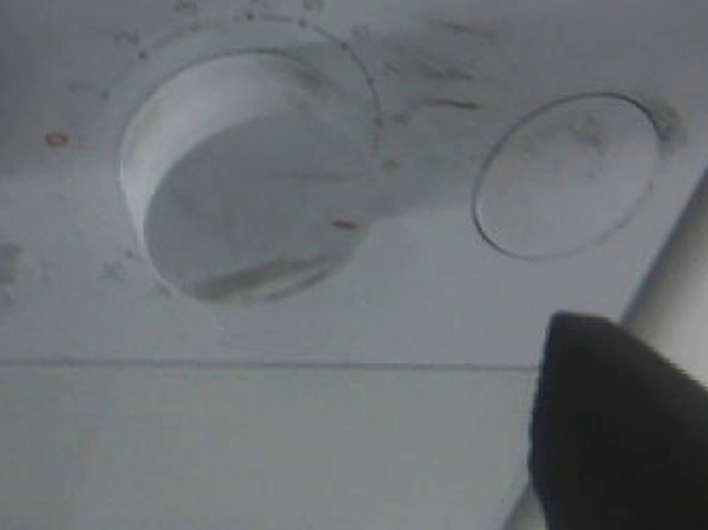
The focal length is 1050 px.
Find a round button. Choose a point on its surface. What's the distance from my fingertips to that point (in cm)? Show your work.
Where the fingertips would meet: pixel (231, 393), depth ≈ 12.0 cm
Round button: pixel (573, 176), depth ≈ 18.7 cm
Forward = object depth - fingertip depth = 18.7 - 12.0 = 6.7 cm
Right of the fingertips ≈ 6.0 cm
Down from the fingertips ≈ -2.1 cm
Distance = √(forward² + right² + down²) = √(6.7² + 6.0² + (-2.1)²) = 9.2 cm
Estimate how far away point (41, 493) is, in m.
0.199
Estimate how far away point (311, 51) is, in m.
0.161
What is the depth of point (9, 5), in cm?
14.5
